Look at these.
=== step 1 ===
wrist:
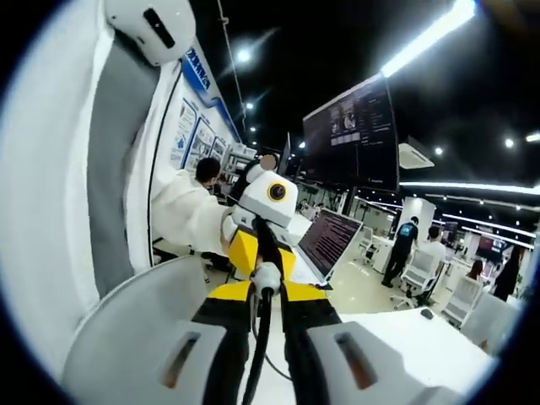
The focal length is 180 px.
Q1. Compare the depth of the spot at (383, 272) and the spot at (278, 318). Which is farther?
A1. The spot at (383, 272).

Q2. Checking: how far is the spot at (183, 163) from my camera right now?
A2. 224 cm.

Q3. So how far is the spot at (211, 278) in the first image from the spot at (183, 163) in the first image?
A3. 157 cm.

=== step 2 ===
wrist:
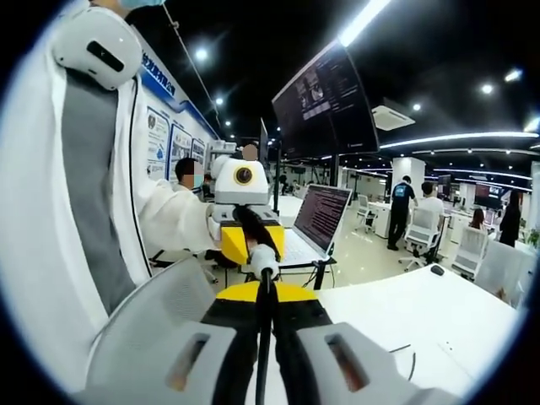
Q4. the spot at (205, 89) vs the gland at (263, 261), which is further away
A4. The spot at (205, 89).

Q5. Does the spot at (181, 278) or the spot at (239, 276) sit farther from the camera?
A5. The spot at (239, 276).

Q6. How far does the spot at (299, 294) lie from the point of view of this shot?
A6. 9 cm.

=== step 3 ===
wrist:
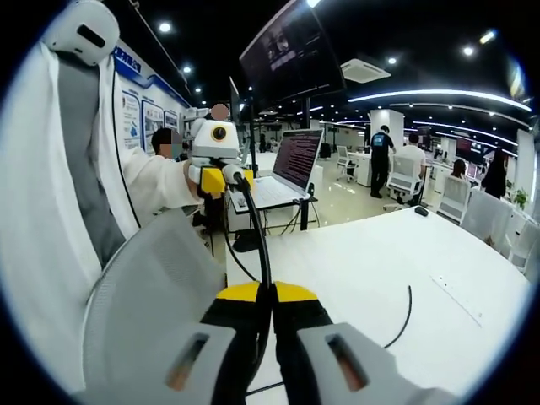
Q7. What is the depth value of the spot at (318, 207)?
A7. 281 cm.

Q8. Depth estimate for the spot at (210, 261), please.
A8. 44 cm.

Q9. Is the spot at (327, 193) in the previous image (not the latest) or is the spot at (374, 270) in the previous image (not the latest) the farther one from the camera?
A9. The spot at (374, 270) in the previous image (not the latest).

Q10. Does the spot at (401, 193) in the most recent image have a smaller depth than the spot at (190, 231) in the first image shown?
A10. No.

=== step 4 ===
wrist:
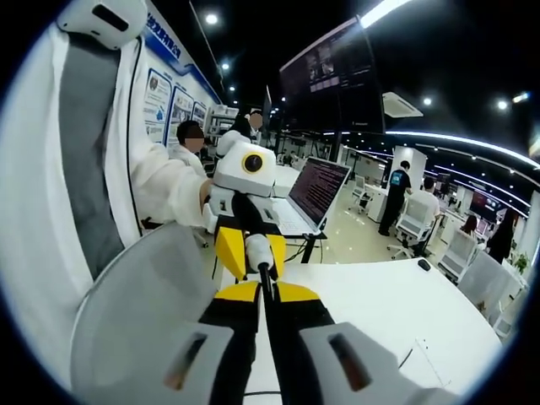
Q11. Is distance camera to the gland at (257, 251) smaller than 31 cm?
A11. Yes.

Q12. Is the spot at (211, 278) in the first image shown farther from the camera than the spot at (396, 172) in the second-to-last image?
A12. No.

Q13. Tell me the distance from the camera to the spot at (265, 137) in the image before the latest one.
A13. 469 cm.

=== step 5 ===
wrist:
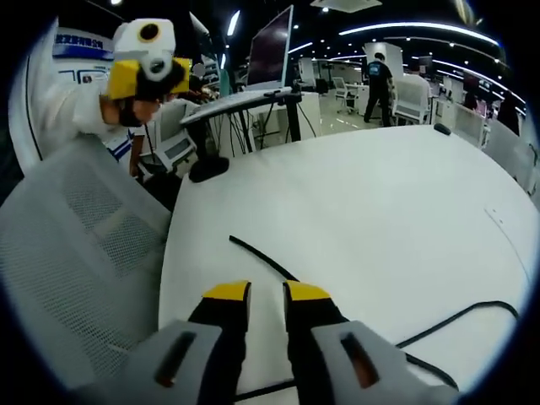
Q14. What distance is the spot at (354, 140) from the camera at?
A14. 43 cm.

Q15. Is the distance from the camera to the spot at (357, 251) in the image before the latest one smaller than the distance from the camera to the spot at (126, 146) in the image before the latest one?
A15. No.

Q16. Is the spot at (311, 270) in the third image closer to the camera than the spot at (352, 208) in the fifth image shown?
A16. No.

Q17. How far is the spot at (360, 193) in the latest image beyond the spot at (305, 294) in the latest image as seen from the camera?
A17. 17 cm.

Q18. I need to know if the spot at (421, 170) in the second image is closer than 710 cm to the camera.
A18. Yes.

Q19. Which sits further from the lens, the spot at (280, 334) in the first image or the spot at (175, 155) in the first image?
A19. The spot at (175, 155) in the first image.

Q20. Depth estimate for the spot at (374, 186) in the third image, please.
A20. 317 cm.

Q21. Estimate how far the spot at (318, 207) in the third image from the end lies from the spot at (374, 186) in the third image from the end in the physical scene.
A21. 144 cm.

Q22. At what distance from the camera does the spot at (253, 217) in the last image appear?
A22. 26 cm.

